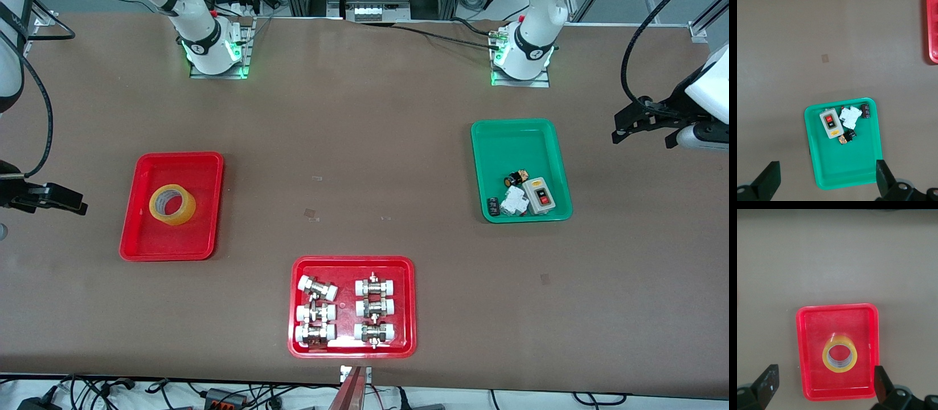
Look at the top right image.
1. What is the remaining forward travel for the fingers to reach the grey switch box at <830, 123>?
401 millimeters.
